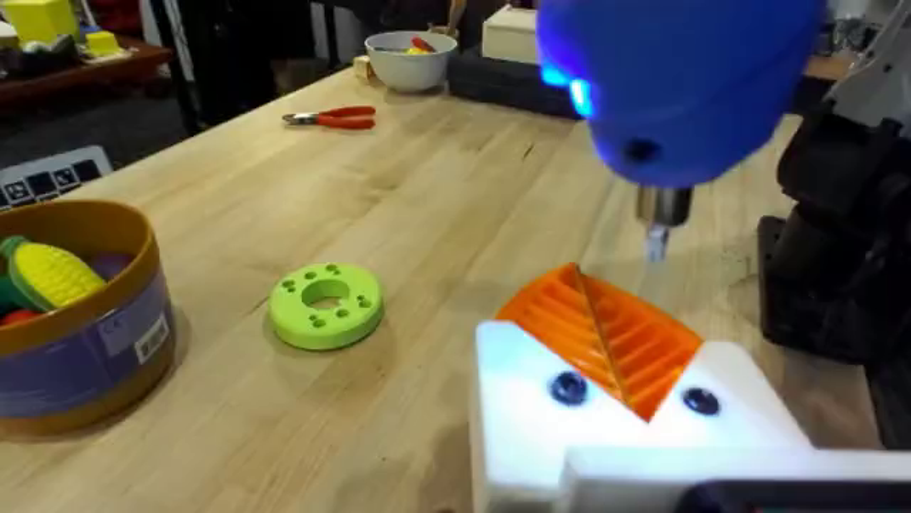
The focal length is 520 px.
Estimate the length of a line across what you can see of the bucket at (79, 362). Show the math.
Physical size ≈ 15.6 cm
Opposite edges: (88, 200), (88, 425)
Size in pixels = 425 − 200 = 225 px
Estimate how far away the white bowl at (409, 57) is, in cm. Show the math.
Physical size ≈ 12.7 cm
Opposite edges: (369, 61), (447, 61)
Size in pixels = 447 − 369 = 78 px
Distance = focal length × physical size / size in pixels = 520 × 12.7 / 78 = 84.7 cm
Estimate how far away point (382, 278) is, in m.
0.46
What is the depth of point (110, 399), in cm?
32.5
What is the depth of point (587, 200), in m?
0.59
